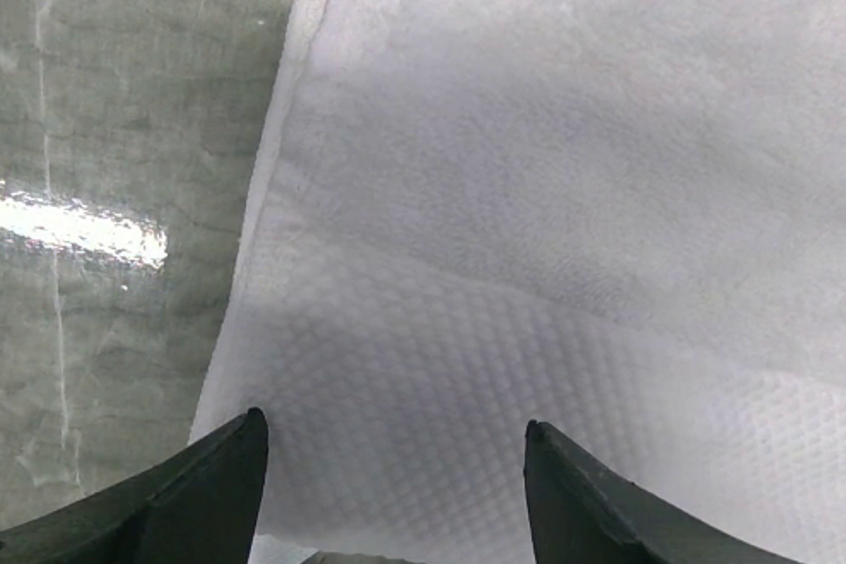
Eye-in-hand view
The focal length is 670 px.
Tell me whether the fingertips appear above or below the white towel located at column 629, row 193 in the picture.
below
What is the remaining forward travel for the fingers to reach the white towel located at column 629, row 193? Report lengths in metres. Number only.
0.039
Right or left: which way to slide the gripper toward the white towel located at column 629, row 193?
right
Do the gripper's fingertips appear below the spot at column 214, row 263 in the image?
yes
